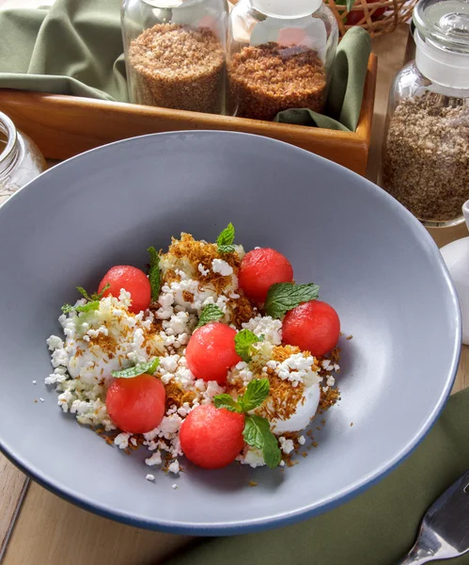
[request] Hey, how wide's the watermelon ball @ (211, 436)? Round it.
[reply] 3 centimeters
